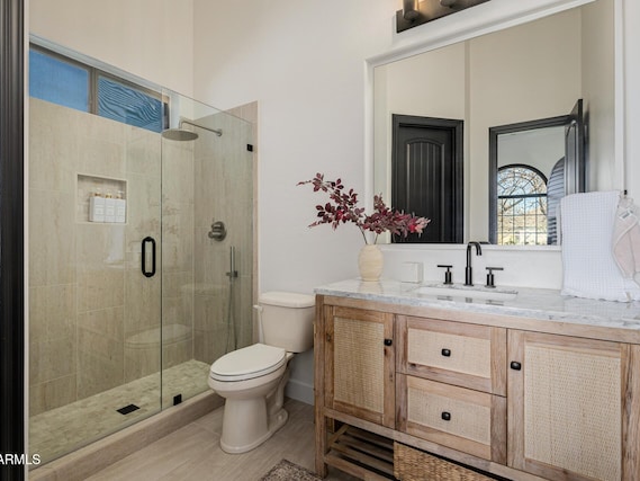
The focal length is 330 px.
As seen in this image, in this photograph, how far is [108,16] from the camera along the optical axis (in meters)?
2.35

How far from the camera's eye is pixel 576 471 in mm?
1036

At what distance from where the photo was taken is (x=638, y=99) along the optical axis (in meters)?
1.33

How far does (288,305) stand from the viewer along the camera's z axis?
2.03 meters

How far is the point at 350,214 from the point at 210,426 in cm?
155

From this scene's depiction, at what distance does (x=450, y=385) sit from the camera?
1.24 metres

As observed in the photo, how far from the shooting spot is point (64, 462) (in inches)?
59.7

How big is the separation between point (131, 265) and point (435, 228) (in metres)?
2.08

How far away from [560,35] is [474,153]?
61cm

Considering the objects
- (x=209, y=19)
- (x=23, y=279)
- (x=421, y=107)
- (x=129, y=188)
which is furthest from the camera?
(x=209, y=19)

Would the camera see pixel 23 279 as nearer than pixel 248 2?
Yes

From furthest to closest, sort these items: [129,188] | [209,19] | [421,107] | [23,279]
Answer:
[209,19] → [129,188] → [421,107] → [23,279]

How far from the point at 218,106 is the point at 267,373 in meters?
2.15

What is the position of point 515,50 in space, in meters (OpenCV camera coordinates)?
(0.95, -0.93, 1.59)

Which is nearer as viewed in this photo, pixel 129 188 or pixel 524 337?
pixel 524 337

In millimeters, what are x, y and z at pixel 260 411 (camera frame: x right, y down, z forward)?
(-336, 963, 1837)

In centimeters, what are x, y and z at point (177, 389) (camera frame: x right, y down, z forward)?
(-96, 100, 220)

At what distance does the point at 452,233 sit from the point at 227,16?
8.24 ft

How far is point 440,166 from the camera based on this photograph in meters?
1.81

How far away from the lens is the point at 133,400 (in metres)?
2.09

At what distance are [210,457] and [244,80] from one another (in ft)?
8.34

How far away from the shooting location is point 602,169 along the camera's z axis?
1408 millimetres
